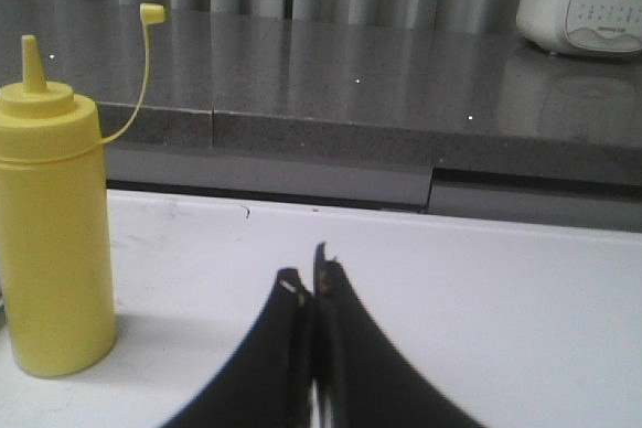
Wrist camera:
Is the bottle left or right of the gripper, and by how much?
Left 0.139 m
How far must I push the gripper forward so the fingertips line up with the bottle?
0.168 m
